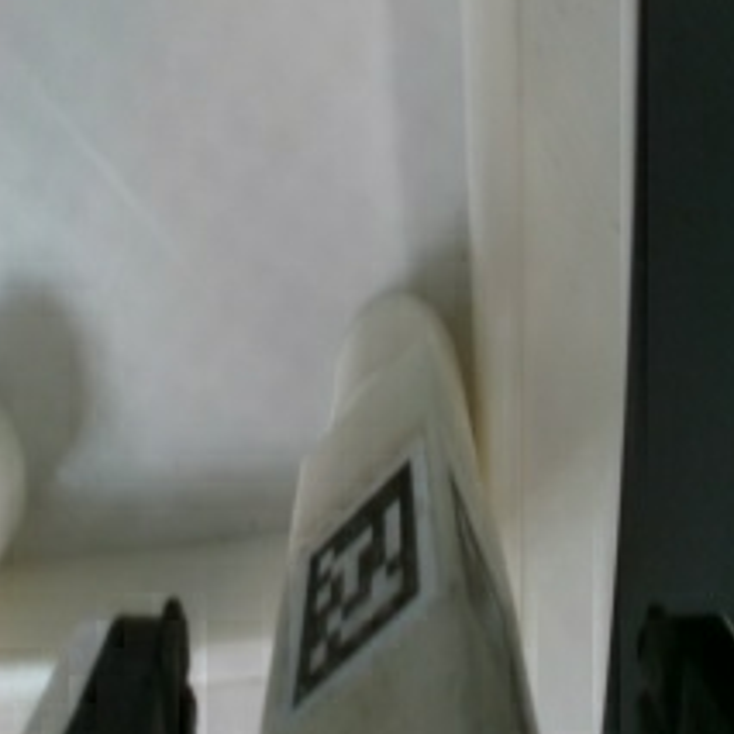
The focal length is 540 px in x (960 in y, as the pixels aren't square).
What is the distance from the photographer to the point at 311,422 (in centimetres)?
14.3

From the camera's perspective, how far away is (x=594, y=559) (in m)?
0.121

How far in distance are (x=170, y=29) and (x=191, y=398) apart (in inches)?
2.00

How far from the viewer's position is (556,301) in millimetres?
109

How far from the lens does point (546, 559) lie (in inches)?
4.77

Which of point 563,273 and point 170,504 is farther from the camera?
point 170,504

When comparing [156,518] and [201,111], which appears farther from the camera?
[156,518]

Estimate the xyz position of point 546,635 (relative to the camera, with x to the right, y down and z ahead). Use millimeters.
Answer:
(41, 35, 125)

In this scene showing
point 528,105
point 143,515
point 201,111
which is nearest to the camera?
point 528,105

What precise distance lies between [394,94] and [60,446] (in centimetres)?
10.1

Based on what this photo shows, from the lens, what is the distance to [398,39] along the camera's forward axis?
12.3cm

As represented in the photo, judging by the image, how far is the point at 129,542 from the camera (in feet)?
0.499

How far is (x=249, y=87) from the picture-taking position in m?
0.126

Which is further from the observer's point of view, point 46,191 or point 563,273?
point 46,191

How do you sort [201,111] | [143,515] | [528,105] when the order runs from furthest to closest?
[143,515] → [201,111] → [528,105]

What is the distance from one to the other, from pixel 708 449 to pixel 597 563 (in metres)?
0.049

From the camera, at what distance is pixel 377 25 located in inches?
4.82

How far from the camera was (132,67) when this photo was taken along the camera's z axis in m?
0.125

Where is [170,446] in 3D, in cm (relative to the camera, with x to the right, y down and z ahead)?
(-5.2, 1.2, 14.5)

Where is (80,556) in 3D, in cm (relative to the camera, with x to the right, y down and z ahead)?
(-7.9, 3.0, 15.3)

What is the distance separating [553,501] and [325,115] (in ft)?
0.233
